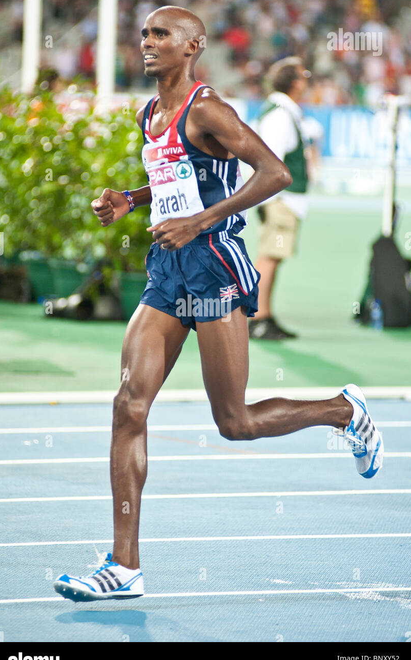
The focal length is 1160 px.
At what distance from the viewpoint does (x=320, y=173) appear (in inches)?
1260

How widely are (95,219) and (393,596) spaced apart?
844cm

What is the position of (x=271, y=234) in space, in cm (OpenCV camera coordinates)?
(62, -90, 1099)

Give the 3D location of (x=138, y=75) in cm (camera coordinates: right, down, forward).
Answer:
(-183, -692, 3150)

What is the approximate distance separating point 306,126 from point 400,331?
55.7 ft

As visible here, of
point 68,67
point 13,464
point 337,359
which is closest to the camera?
point 13,464

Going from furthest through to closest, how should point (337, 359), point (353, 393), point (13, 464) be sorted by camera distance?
1. point (337, 359)
2. point (13, 464)
3. point (353, 393)

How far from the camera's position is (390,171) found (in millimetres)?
12507

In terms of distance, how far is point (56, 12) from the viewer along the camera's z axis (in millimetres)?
32355

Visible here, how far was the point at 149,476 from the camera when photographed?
656 cm

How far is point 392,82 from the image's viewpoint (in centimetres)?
3434

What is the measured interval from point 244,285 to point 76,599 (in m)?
1.42

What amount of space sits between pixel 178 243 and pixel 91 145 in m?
8.48

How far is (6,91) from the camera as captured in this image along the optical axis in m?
13.7

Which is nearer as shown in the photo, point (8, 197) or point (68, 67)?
point (8, 197)

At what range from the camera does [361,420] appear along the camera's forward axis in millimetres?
5407

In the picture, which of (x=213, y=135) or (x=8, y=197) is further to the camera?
(x=8, y=197)

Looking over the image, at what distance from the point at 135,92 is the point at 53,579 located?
27012mm

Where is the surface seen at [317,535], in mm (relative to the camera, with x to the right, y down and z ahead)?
(527, 970, 5452)

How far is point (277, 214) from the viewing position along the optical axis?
36.5 ft

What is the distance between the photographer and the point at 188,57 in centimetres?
473

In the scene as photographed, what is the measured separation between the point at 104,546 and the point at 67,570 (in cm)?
40
